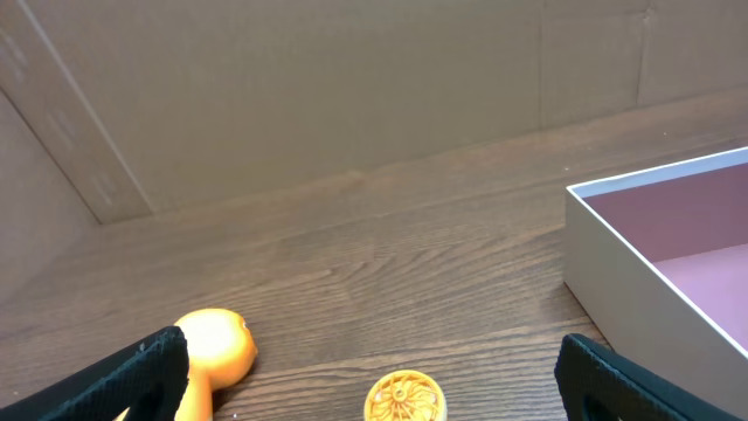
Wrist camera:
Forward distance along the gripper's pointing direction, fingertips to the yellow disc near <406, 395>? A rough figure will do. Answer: ~0.09 m
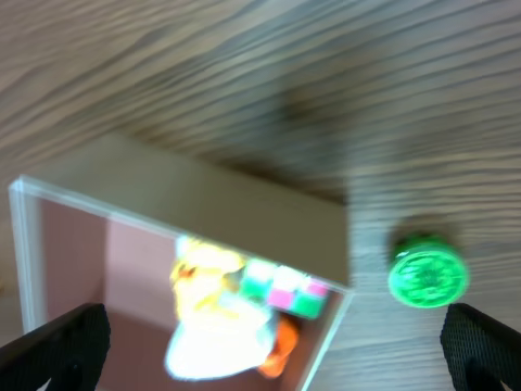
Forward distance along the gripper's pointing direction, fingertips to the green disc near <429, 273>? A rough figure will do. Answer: ~0.13 m
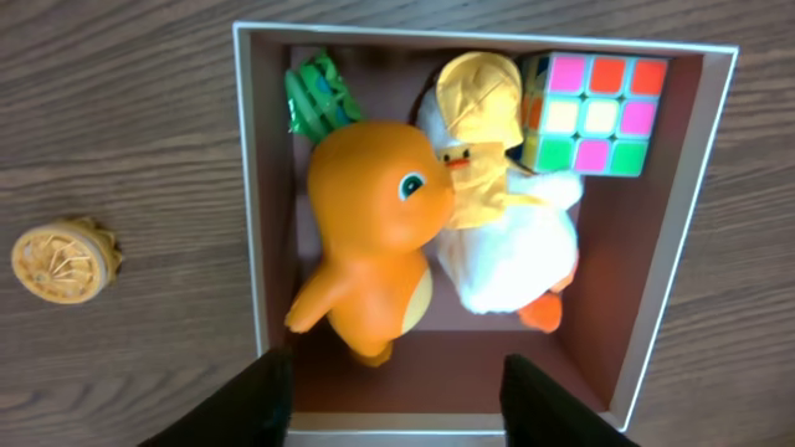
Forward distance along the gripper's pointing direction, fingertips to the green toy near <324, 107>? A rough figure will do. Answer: ~0.13 m
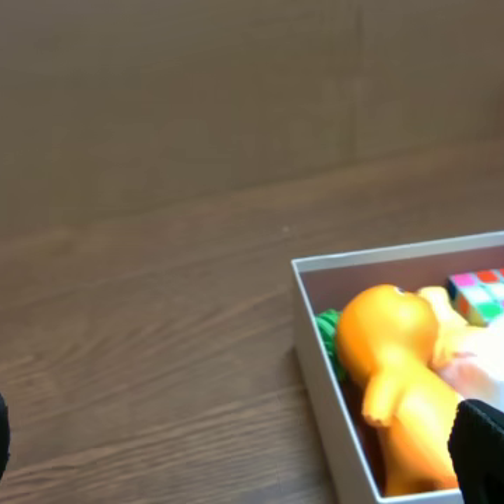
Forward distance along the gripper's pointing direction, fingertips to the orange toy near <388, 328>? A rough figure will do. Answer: ~0.17 m
